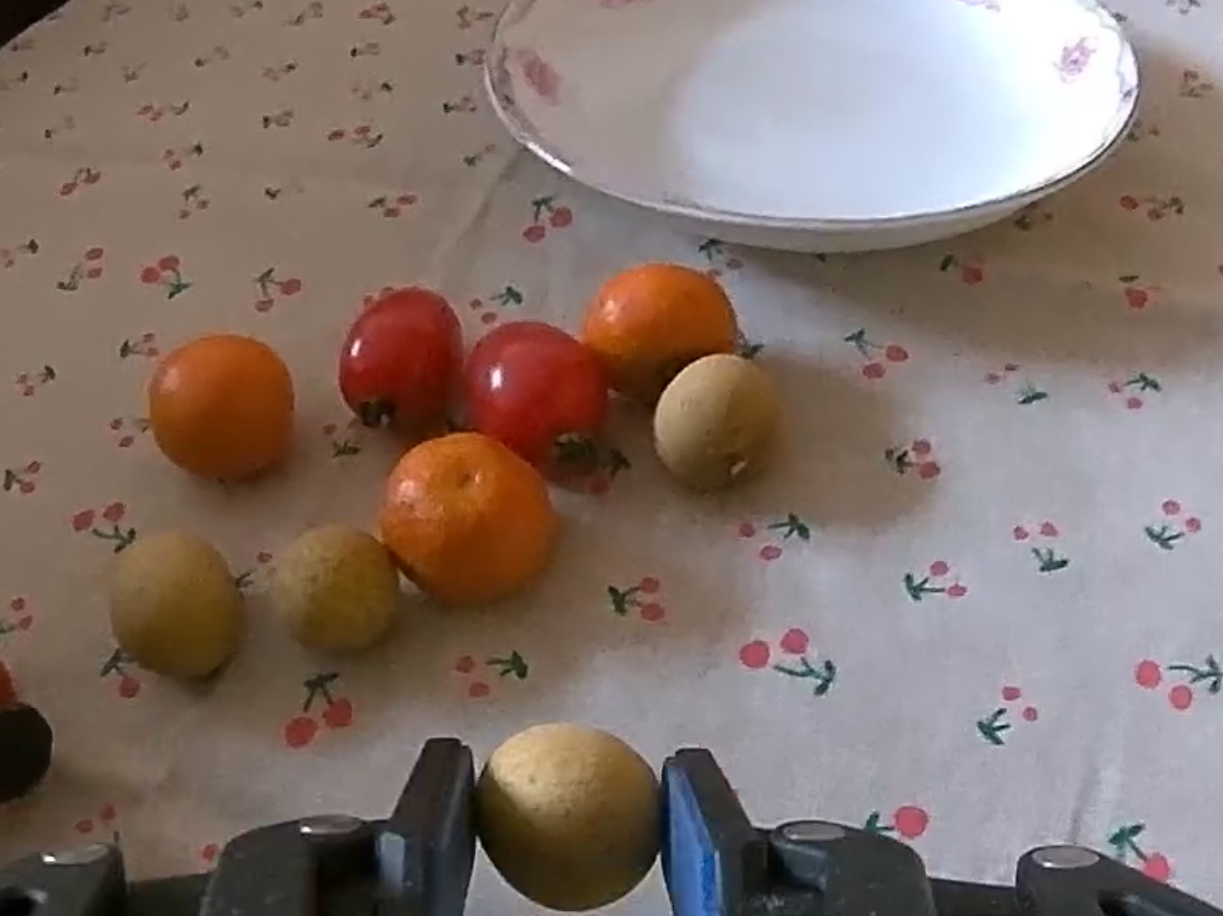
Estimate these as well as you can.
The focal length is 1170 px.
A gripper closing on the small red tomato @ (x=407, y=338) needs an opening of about 3 cm.
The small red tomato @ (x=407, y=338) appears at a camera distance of 26 cm.
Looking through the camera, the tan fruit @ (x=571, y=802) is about 13 cm away.
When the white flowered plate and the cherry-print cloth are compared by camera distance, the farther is the white flowered plate.
